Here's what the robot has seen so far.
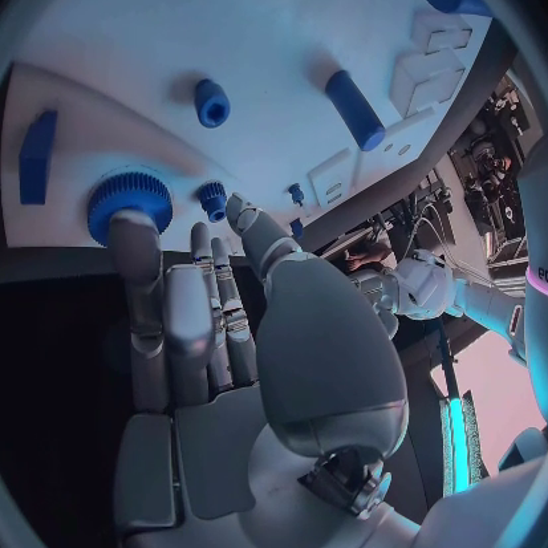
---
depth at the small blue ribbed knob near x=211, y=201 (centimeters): 12.9
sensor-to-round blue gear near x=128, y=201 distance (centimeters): 8.4
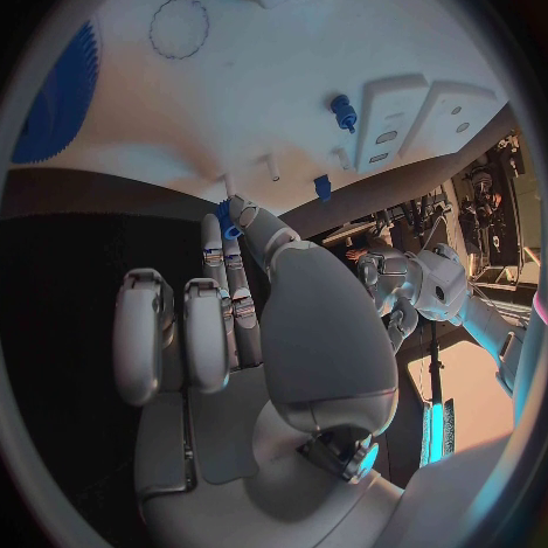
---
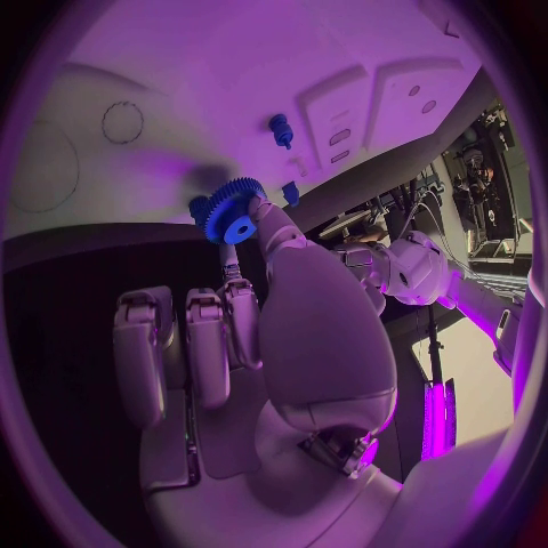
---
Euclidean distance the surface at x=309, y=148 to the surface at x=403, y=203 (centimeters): 75.2
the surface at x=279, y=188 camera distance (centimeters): 19.7
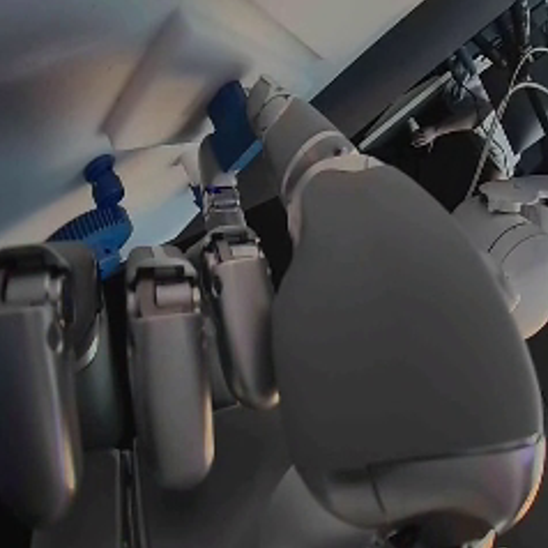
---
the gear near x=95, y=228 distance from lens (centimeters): 14.9
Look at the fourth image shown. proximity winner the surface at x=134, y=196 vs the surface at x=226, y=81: surface at x=226, y=81
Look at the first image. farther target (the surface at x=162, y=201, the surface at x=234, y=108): surface at x=162, y=201
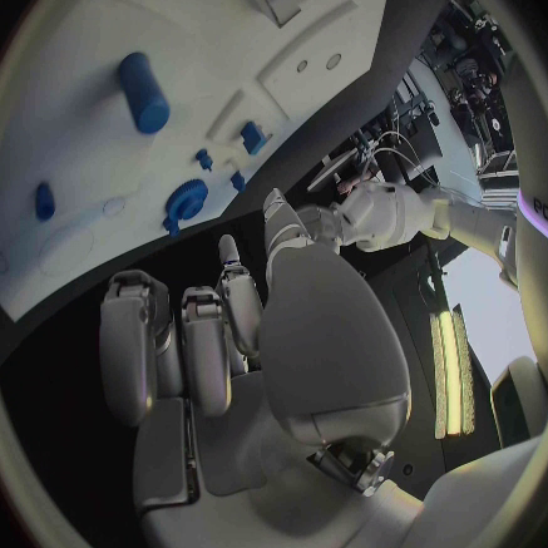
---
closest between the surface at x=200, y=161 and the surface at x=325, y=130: surface at x=200, y=161
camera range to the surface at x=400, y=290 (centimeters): 214.7
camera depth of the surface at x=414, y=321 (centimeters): 158.7
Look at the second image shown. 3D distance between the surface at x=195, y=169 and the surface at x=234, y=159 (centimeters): 3.1
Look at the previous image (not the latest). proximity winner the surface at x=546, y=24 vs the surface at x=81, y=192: surface at x=81, y=192
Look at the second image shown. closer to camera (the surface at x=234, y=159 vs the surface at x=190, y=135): surface at x=190, y=135
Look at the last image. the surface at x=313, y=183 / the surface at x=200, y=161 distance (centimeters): 165.5
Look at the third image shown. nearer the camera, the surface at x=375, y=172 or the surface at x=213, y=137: surface at x=213, y=137
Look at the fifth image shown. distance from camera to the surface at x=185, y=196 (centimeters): 18.4
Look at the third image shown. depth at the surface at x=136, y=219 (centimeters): 11.2
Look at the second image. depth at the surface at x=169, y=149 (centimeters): 7.5
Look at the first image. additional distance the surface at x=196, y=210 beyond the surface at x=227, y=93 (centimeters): 8.5
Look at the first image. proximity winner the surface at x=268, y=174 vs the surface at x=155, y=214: surface at x=155, y=214
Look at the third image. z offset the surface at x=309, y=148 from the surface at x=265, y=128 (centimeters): 3.9
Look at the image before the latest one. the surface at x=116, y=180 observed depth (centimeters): 12.0
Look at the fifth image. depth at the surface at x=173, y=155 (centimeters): 12.7
